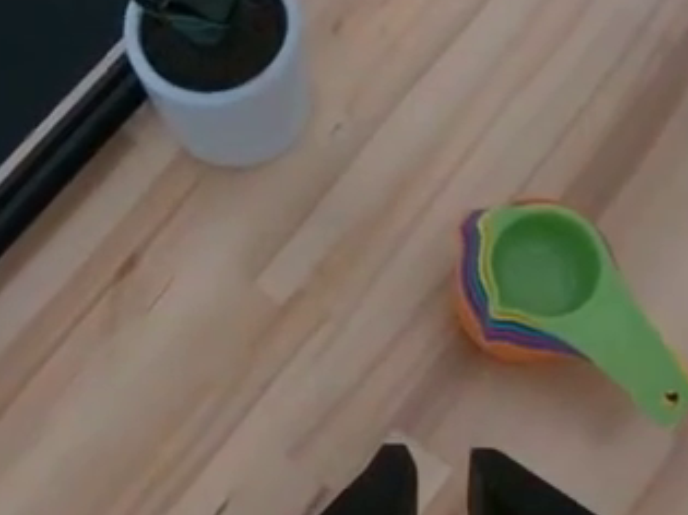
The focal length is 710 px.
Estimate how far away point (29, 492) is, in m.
0.40
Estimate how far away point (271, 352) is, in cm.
41.7
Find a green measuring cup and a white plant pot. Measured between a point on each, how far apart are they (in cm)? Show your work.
Green measuring cup: pixel (551, 278), depth ~ 36.5 cm
White plant pot: pixel (236, 127), depth ~ 39.5 cm
Offset across the image ~ 19.1 cm
Depth offset = 39.5 - 36.5 = 3.0 cm
Distance = sqrt(offset across the image**2 + depth offset**2) = sqrt(19.1**2 + 3.0**2) = 19.3 cm
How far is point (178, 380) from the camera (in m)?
0.41
